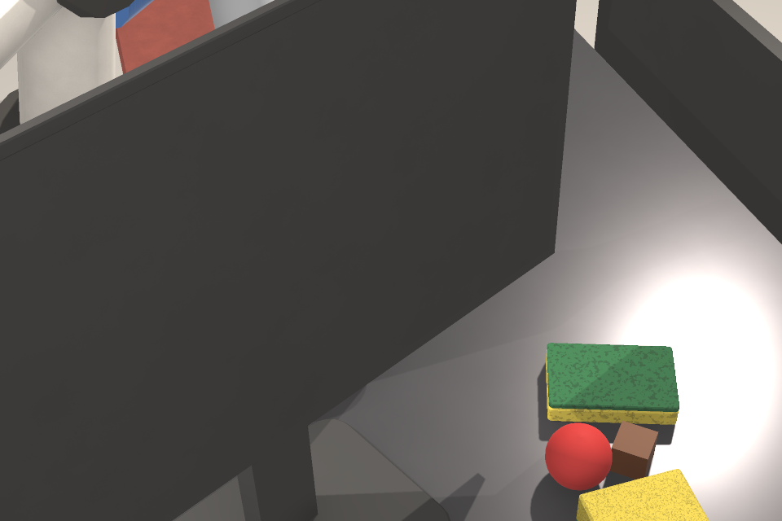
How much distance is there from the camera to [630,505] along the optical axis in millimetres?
1029

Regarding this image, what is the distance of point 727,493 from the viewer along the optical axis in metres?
1.08

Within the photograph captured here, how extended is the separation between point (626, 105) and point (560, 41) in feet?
1.85

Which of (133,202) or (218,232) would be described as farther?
(218,232)

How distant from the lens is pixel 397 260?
0.93 metres

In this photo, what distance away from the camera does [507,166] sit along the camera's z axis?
3.178ft

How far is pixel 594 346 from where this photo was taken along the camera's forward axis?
3.850ft

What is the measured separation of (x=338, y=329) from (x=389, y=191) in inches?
4.48

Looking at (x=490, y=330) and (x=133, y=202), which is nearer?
(x=133, y=202)

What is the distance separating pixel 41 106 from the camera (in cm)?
106.4

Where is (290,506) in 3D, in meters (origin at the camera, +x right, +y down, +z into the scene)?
(-0.082, 0.200, 1.029)

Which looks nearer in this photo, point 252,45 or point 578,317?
point 252,45

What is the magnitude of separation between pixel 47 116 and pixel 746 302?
80.0cm

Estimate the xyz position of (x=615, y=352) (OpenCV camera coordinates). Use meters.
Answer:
(0.206, 0.085, 1.167)

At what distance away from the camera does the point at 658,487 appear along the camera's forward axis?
1.04 m

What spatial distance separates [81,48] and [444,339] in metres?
0.43

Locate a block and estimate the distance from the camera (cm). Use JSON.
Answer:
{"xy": [633, 450], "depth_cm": 107.8}

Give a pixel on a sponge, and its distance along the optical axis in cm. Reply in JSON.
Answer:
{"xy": [611, 383], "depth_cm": 114.1}

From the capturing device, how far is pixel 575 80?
1.51 m
